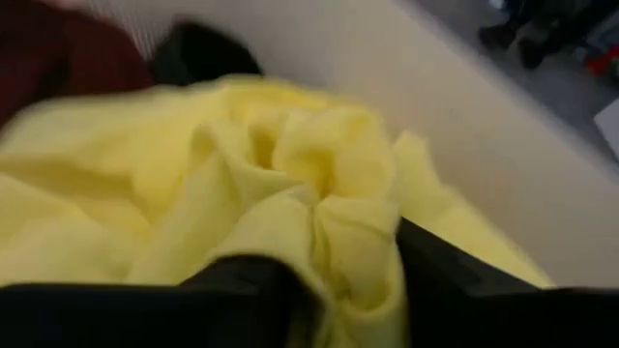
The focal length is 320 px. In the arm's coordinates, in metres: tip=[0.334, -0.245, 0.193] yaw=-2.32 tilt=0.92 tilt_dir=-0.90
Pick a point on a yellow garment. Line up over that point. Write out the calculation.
Yellow garment: at (344, 241)
Going straight down, the gripper lands at: (338, 228)
Error right in the image ≈ -0.007 m
Error up in the image ≈ -0.016 m
Image right, in the arm's axes = (cos(yaw), sin(yaw)) = (cos(-2.32), sin(-2.32)) = (-0.681, -0.732)
Image up, in the arm's axes = (-sin(yaw), cos(yaw)) = (0.732, -0.681)
Move = error right × image right + error up × image up = -0.007 × (-0.681, -0.732) + (-0.016) × (0.732, -0.681) = (-0.007, 0.016) m
Goal = tip + move = (0.334, -0.245) + (-0.007, 0.016) = (0.327, -0.229) m
Length of the move = √((-0.007)² + 0.016²) = 0.017 m
Lined up already (within 0.02 m)? 0.017 < 0.02, so yes
